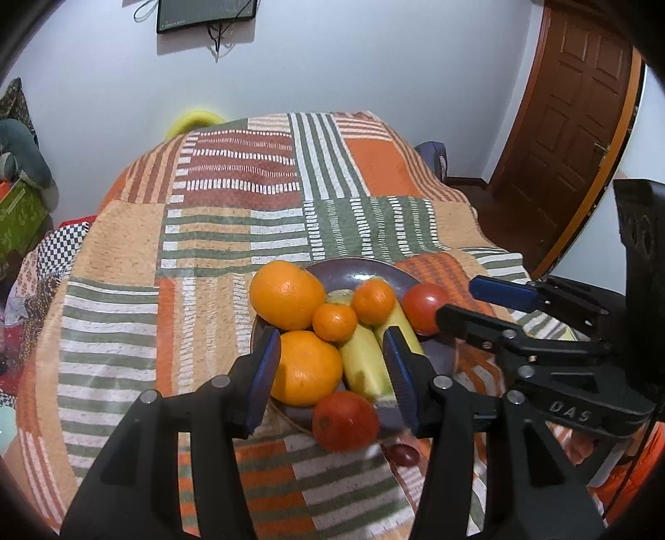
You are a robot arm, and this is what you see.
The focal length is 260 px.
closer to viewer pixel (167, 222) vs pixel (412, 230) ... pixel (167, 222)
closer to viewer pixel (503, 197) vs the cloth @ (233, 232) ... cloth @ (233, 232)
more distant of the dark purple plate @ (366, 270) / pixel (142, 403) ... dark purple plate @ (366, 270)
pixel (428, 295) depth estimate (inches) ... 8.5
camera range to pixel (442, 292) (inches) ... 8.7
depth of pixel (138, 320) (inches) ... 8.1
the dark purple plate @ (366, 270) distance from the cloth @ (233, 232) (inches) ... 7.0
